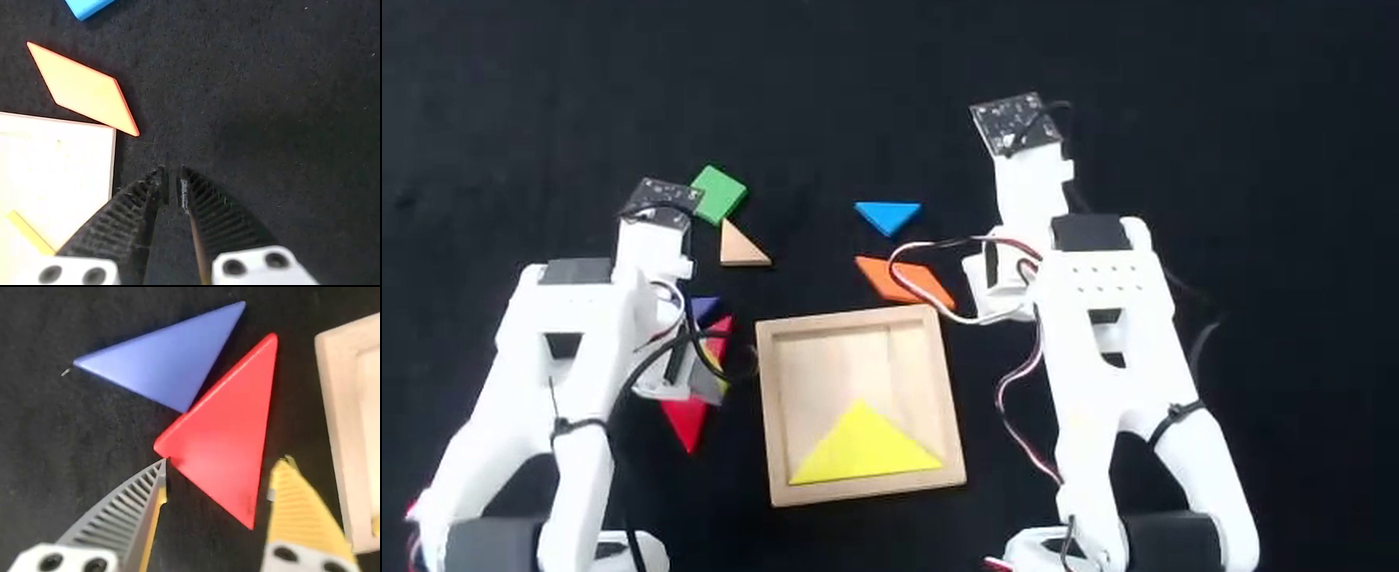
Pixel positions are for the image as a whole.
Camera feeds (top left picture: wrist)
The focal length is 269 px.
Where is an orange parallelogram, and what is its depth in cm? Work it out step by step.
Location: (83, 89)
Edges: (73, 110), (92, 68)
Apparent span = √((92 − 73)² + (110 − 68)²) = 46 px
Actual span ≈ 2.8 cm
Depth = focal length × actual span / apparent span = 269 × 2.8 / 46 = 16.4 cm
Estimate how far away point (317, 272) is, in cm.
18.6
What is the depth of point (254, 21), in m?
0.153
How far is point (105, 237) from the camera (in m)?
0.088
